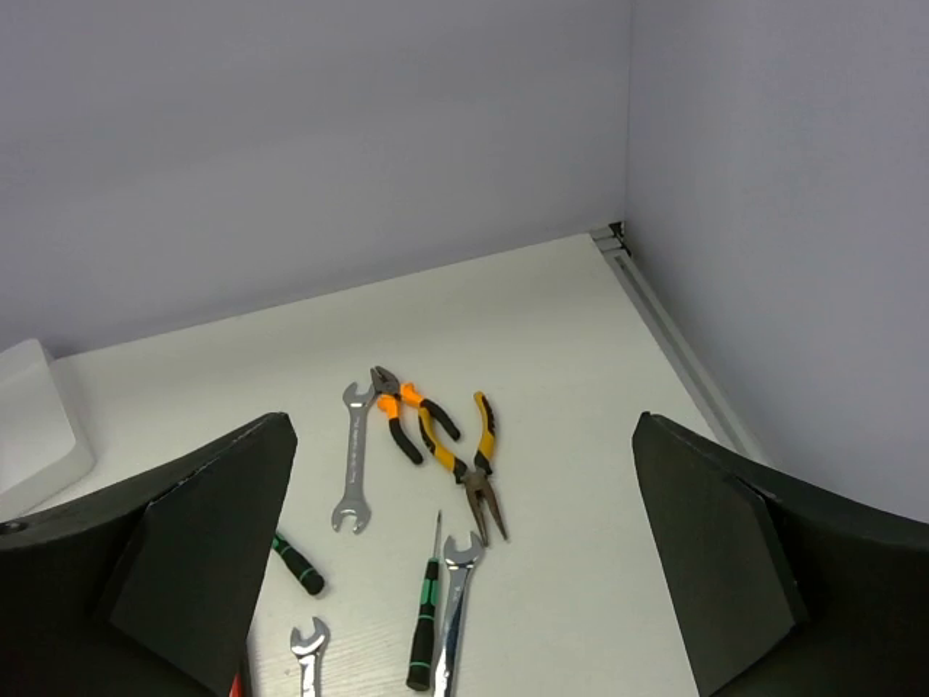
Does reaching the long wrench at (353, 504) mean moving the hand left or right? -> Pretty sure it's left.
From the jaws, how far left or right is the screwdriver handle at (424, 638)? -> Probably 26 millimetres to the left.
How far away does the long wrench at (353, 504) sit from the point where this was shot? -> Maybe 529 millimetres.
Quick check: fingertips to the screwdriver handle at (424, 638), along the approach axis, how far? -> Looks like 32 millimetres.
